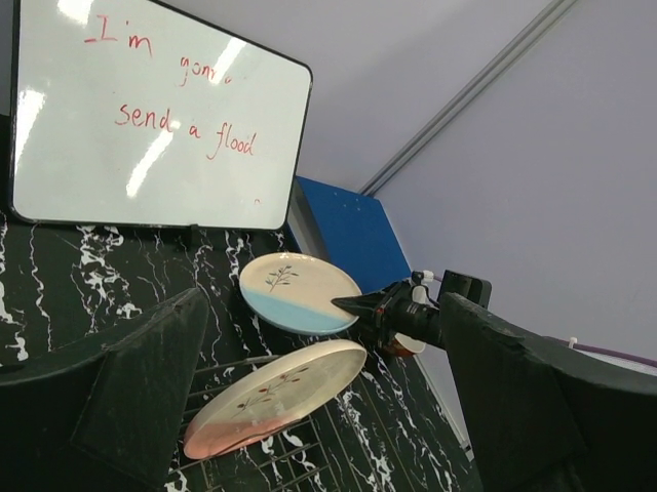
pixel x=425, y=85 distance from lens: 86.0cm
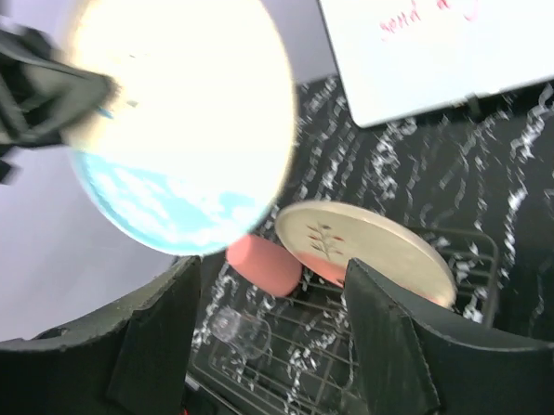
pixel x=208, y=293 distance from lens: 75.6cm
